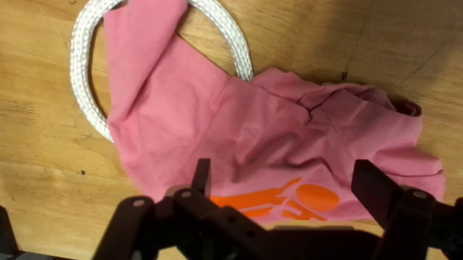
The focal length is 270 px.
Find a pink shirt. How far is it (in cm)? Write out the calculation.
Position in the image: (231, 123)
Endpoints: (110, 89), (425, 152)
Apparent size = sqrt((425 - 110)^2 + (152 - 89)^2) = 321 px
Physical size: about 27.2 cm
Distance from the camera = focal length * physical size / apparent size = 270 * 27.2 / 321 = 22.9 cm
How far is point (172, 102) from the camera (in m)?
0.227
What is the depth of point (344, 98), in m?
0.209
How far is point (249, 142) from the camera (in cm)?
22.5
